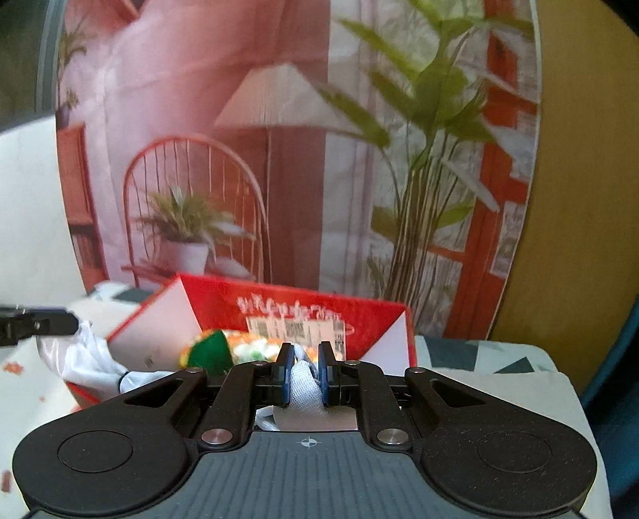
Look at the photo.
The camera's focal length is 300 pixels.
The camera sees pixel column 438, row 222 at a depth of 50 centimetres.
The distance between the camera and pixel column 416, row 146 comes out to 45 centimetres.
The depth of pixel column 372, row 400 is 7 centimetres.
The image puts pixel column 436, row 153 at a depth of 44 centimetres.
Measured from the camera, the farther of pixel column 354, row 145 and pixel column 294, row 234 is pixel column 294, row 234.
